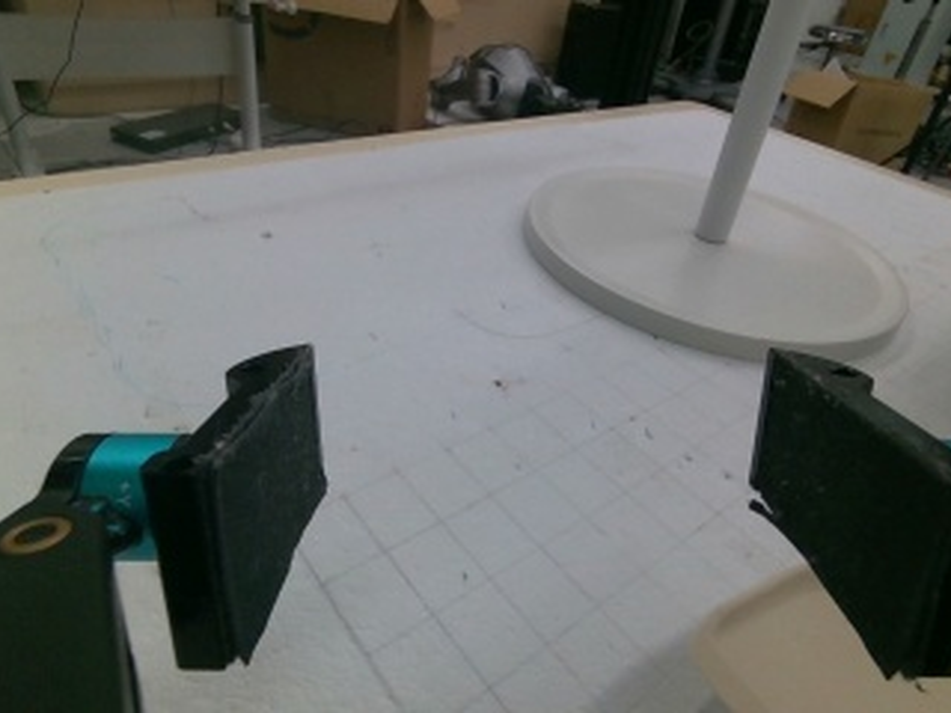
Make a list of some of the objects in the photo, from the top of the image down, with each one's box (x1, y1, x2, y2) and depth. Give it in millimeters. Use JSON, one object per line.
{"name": "cardboard box", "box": [264, 0, 458, 134], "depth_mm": 2213}
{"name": "cardboard box", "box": [0, 0, 238, 116], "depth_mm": 2164}
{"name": "cardboard box", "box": [785, 68, 933, 163], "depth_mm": 2590}
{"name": "black electronic device", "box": [110, 104, 241, 154], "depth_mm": 2064}
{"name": "white round stand", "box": [526, 169, 906, 359], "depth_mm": 346}

